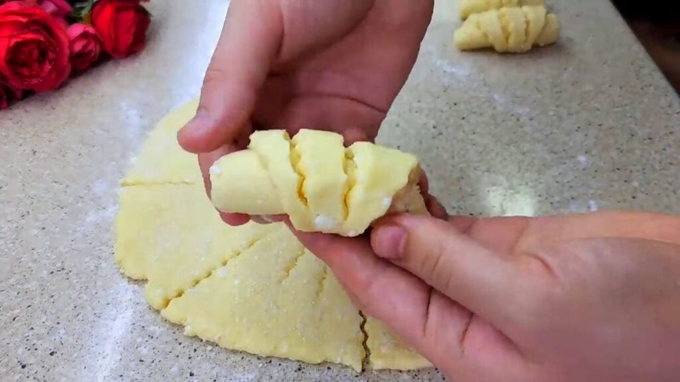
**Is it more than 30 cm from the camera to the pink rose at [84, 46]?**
yes

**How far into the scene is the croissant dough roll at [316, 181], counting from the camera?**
approx. 44.8 cm

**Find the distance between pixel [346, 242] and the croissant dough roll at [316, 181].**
approx. 5.1 cm

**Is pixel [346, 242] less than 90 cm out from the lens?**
yes

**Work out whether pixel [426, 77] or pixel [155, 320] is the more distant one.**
pixel [426, 77]

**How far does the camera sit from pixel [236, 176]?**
approx. 46.3 cm

